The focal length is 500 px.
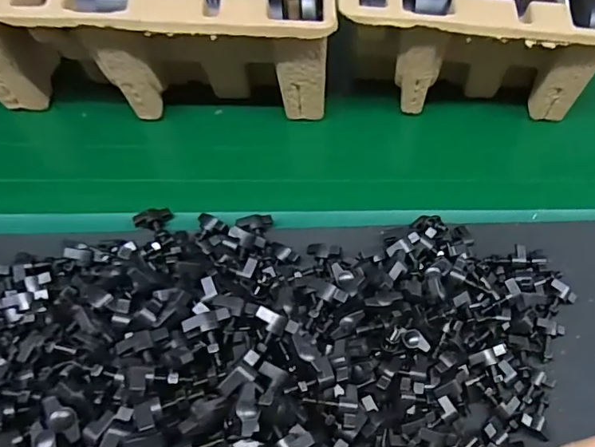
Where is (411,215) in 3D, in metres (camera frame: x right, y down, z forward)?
(0.094, -0.005, 0.395)

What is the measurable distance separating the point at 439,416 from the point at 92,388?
202mm

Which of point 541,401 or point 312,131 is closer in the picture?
point 541,401

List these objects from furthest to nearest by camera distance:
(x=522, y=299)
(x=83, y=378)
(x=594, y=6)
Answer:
(x=594, y=6)
(x=522, y=299)
(x=83, y=378)

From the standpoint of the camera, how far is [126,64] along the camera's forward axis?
0.43 meters

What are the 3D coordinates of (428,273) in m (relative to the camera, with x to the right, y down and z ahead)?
(0.093, 0.036, 0.338)

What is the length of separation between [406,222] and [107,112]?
27.5 centimetres

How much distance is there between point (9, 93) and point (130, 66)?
113 mm

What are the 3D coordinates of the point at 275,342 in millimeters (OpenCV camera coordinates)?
(-11, 74, 308)

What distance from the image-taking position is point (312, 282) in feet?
1.05

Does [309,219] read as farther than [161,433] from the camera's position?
Yes

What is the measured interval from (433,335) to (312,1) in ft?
0.85

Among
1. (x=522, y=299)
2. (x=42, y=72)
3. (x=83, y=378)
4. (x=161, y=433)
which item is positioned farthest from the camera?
(x=42, y=72)

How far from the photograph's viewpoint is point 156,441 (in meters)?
0.26

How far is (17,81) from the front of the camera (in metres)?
0.46

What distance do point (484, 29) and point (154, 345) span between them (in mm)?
306

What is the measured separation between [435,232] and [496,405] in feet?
0.43

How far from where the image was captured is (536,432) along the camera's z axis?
0.968 ft

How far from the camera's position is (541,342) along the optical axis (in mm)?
331

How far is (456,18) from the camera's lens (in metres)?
0.37

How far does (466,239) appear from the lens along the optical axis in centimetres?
37.3

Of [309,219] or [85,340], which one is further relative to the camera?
[309,219]

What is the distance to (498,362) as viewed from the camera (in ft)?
1.05
